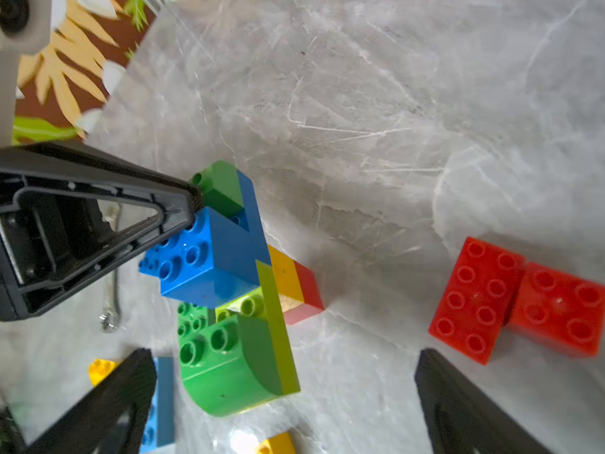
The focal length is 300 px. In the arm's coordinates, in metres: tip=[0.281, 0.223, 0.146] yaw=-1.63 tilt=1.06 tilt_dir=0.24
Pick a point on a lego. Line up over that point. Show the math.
Lego: at (559, 311)
Going straight down, the gripper lands at: (381, 374)
Error right in the picture ~ 0.097 m
Error up in the picture ~ 0.024 m
Picture right, in the arm's axes = (cos(yaw), sin(yaw)) = (cos(-1.63), sin(-1.63)) = (-0.059, -0.998)
Picture up, in the arm's axes = (-sin(yaw), cos(yaw)) = (0.998, -0.059)
Move = error right * picture right + error up * picture up = 0.097 * (-0.059, -0.998) + 0.024 * (0.998, -0.059) = (0.018, -0.098) m
Target = tip + move = (0.281, 0.223) + (0.018, -0.098) = (0.299, 0.125) m
Length of the move = sqrt(0.018**2 + (-0.098)**2) = 0.100 m
Lined up before moving (within 0.02 m)? 0.100 >= 0.02, so no
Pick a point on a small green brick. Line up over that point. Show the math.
Small green brick: at (216, 179)
Going straight down, the gripper lands at: (381, 374)
Error right in the picture ~ -0.051 m
Error up in the picture ~ 0.088 m
Picture right, in the arm's axes = (cos(yaw), sin(yaw)) = (cos(-1.63), sin(-1.63)) = (-0.059, -0.998)
Picture up, in the arm's axes = (-sin(yaw), cos(yaw)) = (0.998, -0.059)
Move = error right * picture right + error up * picture up = -0.051 * (-0.059, -0.998) + 0.088 * (0.998, -0.059) = (0.091, 0.046) m
Target = tip + move = (0.281, 0.223) + (0.091, 0.046) = (0.372, 0.269) m
Length of the move = sqrt(0.091**2 + 0.046**2) = 0.102 m
Lined up before moving (within 0.02 m)? 0.102 >= 0.02, so no
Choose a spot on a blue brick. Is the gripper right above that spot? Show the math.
Blue brick: at (158, 436)
Going straight down, the gripper lands at: (381, 374)
Error right in the picture ~ -0.181 m
Error up in the picture ~ -0.042 m
Picture right, in the arm's axes = (cos(yaw), sin(yaw)) = (cos(-1.63), sin(-1.63)) = (-0.059, -0.998)
Picture up, in the arm's axes = (-sin(yaw), cos(yaw)) = (0.998, -0.059)
Move = error right * picture right + error up * picture up = -0.181 * (-0.059, -0.998) + (-0.042) * (0.998, -0.059) = (-0.031, 0.183) m
Target = tip + move = (0.281, 0.223) + (-0.031, 0.183) = (0.250, 0.406) m
Length of the move = sqrt((-0.031)**2 + 0.183**2) = 0.186 m
Lined up (within 0.02 m)? 0.186 >= 0.02, so no
